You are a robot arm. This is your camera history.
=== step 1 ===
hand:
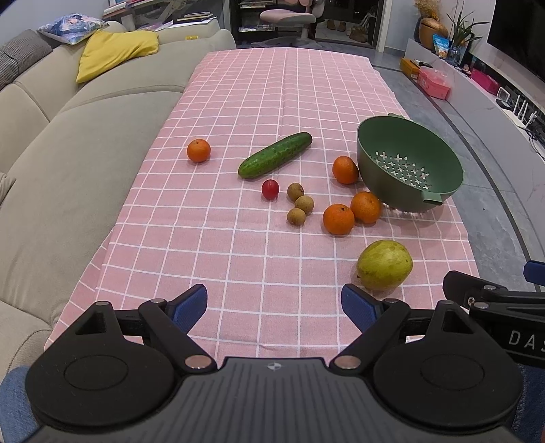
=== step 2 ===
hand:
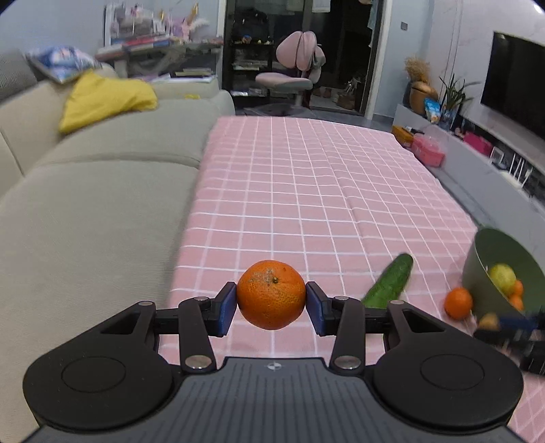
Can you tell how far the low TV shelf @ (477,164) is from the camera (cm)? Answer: It's about 141.0 cm away.
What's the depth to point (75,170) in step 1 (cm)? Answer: It's 45.5 cm away.
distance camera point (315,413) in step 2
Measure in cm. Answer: 4.3 cm.
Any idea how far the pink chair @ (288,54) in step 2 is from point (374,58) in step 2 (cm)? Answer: Around 121.2 cm, point to point.
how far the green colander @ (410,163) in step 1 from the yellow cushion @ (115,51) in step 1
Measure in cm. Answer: Straight line: 135.6 cm.
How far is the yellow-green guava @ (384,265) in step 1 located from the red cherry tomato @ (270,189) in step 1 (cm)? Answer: That's roughly 20.0 cm.
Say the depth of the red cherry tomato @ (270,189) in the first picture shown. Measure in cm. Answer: I'd say 38.4 cm.
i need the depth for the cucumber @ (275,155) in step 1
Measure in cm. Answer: About 41.7 cm from the camera.
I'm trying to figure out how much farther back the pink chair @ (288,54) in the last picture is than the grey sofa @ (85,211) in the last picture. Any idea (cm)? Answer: 149.6 cm behind.
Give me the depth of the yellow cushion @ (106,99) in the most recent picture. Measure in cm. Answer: Close to 79.9 cm.
